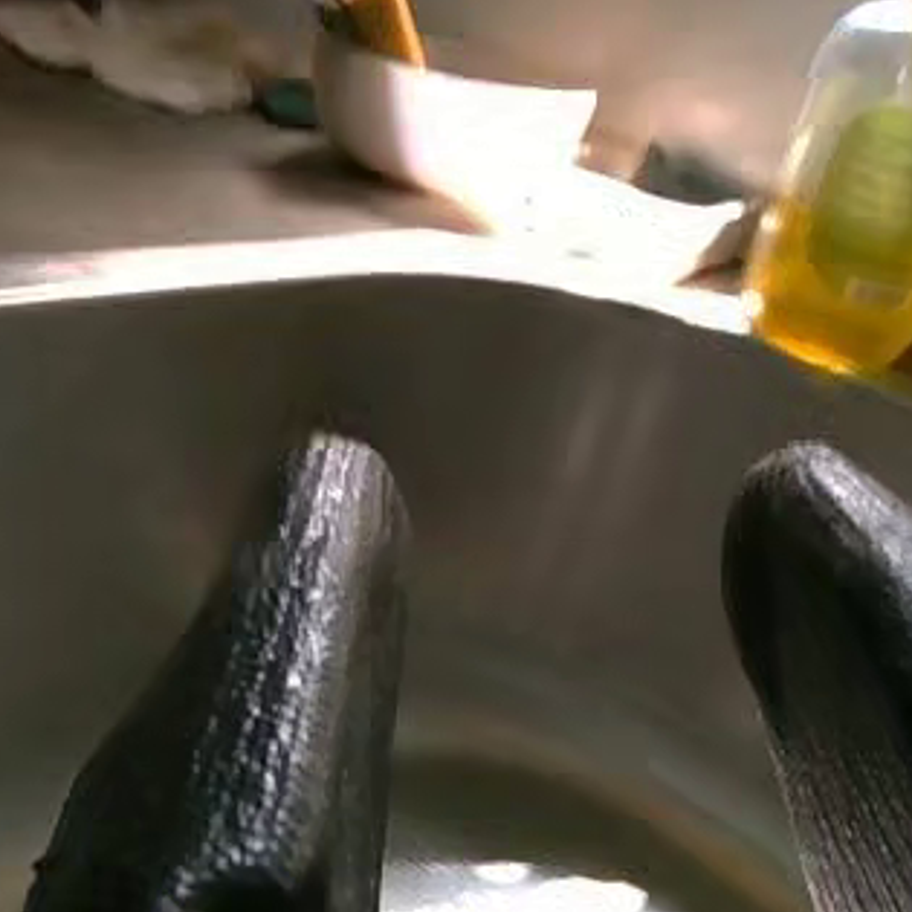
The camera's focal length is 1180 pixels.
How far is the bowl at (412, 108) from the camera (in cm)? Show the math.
Physical size ~ 12.0 cm
Edges: (313, 76), (575, 160)
Size in pixels = sqrt((575 - 313)**2 + (160 - 76)**2) = 275 px
Distance from the camera = focal length * physical size / size in pixels = 1180 * 12.0 / 275 = 51.5 cm
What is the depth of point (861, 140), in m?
0.394
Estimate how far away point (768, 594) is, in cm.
9.4
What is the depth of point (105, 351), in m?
0.342
